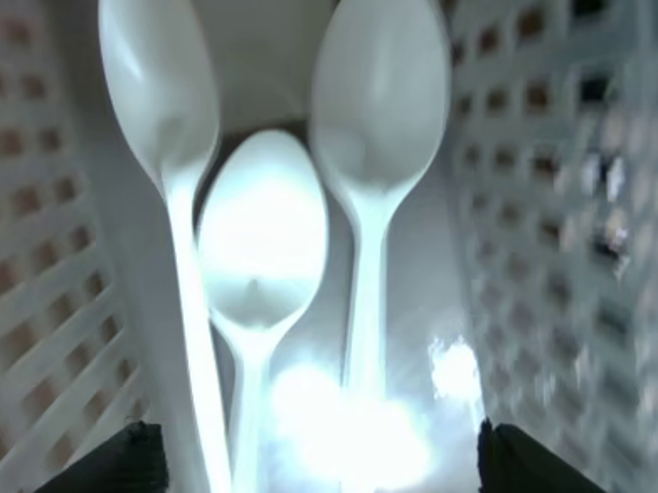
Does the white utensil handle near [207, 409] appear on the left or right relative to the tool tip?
Left
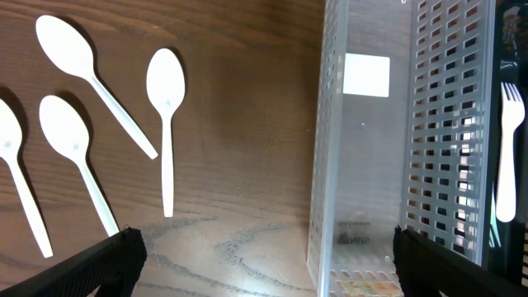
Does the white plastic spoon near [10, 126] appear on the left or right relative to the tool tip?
Left
